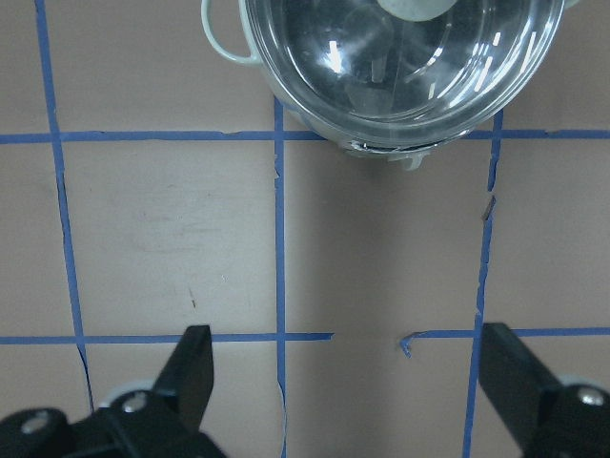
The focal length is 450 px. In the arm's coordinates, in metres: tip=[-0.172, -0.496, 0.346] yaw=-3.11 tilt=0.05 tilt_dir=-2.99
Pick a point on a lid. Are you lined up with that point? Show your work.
Lid: pixel (391, 80)
Where the gripper would land: (313, 200)
Offset right in the picture ~ 0.076 m
Offset up in the picture ~ 0.122 m
Picture right, in the arm's axes = (cos(yaw), sin(yaw)) = (cos(-3.11), sin(-3.11)) = (-1.000, -0.032)
Picture up, in the arm's axes = (-sin(yaw), cos(yaw)) = (0.032, -1.000)
Move = offset right * picture right + offset up * picture up = 0.076 * (-1.000, -0.032) + 0.122 * (0.032, -1.000) = (-0.072, -0.124) m
Goal = tip + move = (-0.172, -0.496) + (-0.072, -0.124) = (-0.244, -0.620) m
Distance to move = sqrt((-0.072)**2 + (-0.124)**2) = 0.143 m
Lined up (within 0.02 m)? 0.143 >= 0.02, so no
